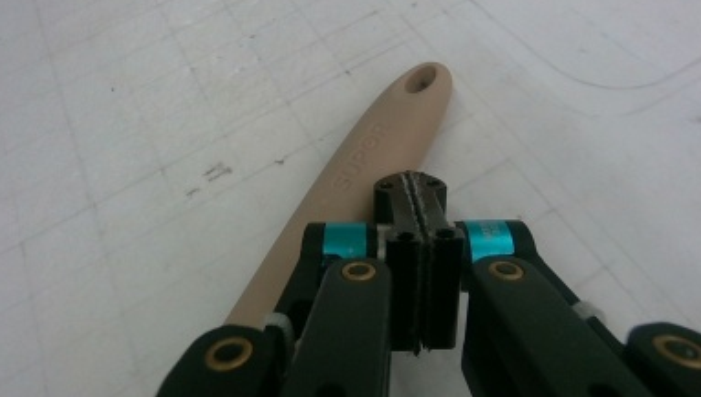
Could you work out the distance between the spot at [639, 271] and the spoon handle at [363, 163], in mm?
78 millimeters
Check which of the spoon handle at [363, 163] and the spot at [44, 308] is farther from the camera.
the spot at [44, 308]
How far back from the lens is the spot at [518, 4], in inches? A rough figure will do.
6 inches
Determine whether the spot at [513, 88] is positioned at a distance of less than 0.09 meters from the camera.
no
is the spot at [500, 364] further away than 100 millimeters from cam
no
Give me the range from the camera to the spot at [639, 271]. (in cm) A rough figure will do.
10 centimeters
